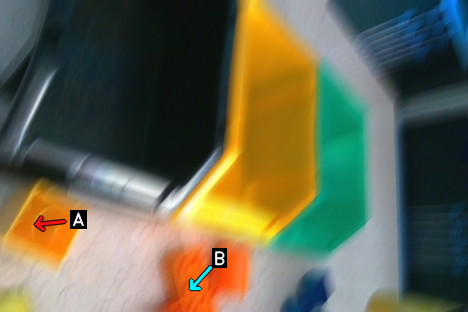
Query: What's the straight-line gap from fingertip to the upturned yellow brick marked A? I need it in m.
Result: approx. 0.114 metres
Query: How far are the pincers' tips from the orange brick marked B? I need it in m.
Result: approx. 0.174 metres
